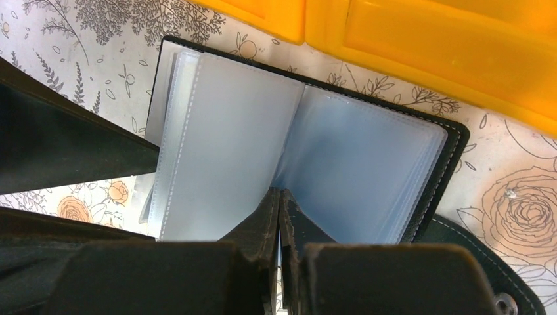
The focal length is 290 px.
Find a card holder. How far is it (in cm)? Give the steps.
Location: (283, 131)
Edge pixels: (147, 132), (429, 217)
Size in pixels = √((429 − 147)² + (217 − 132)²) = 295 px
Actual size ≈ 15.1 cm
Depth = focal length × actual size / size in pixels = 290 × 15.1 / 295 = 14.8 cm
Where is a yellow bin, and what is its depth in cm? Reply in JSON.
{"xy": [470, 48], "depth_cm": 8.5}
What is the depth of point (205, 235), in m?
0.147
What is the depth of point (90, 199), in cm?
21.4
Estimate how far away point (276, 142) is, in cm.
14.1
